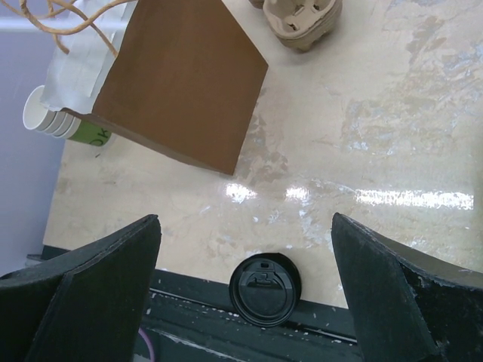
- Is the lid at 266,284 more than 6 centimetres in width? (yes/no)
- yes
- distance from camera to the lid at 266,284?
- 400 millimetres
